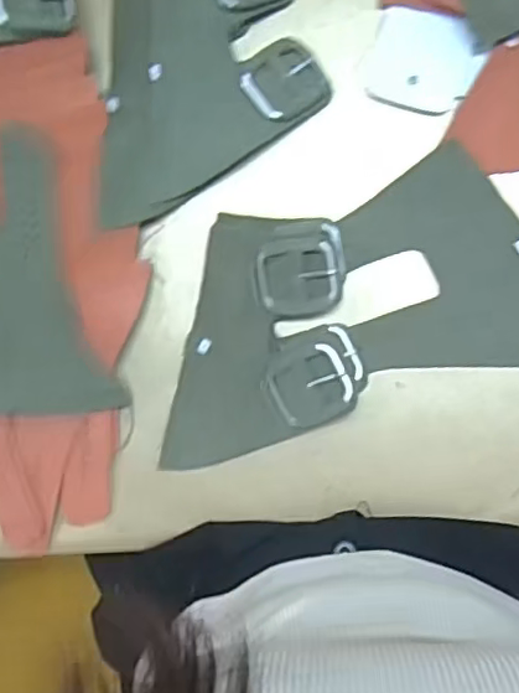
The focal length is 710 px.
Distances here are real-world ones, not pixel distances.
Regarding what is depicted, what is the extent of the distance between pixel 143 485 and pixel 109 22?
0.957 feet

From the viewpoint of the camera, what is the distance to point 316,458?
440 mm

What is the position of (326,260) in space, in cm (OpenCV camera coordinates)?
(3.9, -4.9, 41.1)

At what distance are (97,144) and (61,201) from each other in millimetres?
41

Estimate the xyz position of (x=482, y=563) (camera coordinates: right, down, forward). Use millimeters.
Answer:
(129, 125, 420)

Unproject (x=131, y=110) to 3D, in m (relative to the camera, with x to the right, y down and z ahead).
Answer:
(-0.078, -0.143, 0.428)

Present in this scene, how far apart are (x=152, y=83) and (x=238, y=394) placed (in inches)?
7.75

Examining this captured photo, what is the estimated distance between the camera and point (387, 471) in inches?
17.27

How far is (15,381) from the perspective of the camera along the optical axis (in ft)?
1.398

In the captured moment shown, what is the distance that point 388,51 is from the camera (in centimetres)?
42.2

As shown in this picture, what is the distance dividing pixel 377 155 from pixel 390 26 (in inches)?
2.94

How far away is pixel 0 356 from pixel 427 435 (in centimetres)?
26.0

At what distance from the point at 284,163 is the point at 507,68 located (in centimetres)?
13.9

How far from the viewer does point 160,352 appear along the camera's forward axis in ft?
1.464

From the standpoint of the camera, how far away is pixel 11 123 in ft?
1.308

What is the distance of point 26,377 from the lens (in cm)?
42.7

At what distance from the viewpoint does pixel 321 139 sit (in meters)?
0.439

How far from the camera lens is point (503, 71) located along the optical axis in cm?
40.8
